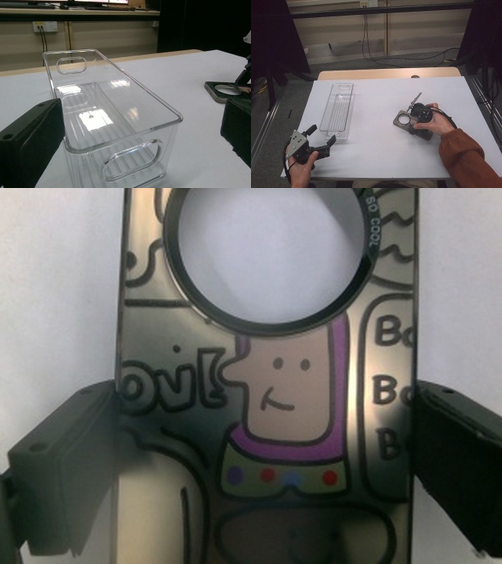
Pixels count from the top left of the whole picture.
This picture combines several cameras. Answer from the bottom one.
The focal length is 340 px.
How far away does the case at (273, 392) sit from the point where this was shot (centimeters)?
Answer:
8 cm
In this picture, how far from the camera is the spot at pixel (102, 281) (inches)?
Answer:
4 in
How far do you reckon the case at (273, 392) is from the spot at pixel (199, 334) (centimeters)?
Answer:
2 cm
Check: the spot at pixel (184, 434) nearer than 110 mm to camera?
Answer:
yep
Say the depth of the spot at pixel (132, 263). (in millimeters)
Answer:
78 mm
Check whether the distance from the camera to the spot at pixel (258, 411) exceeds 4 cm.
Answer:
yep
